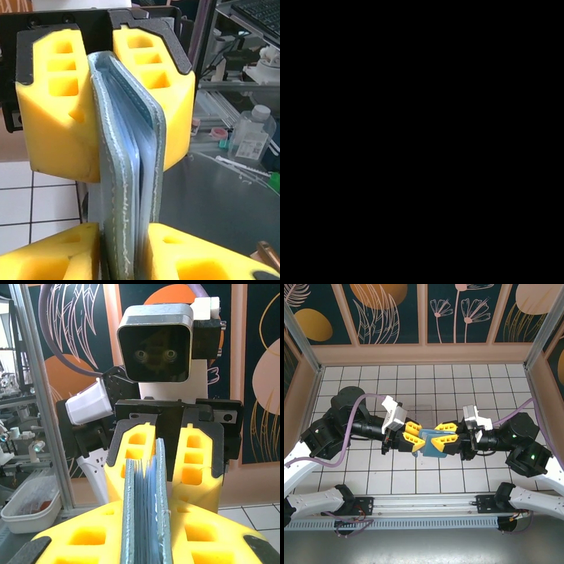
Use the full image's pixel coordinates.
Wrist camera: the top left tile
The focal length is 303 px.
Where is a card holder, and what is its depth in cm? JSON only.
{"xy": [125, 157], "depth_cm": 6.8}
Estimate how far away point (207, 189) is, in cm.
73.7
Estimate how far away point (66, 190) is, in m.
0.690
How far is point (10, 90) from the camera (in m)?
0.154
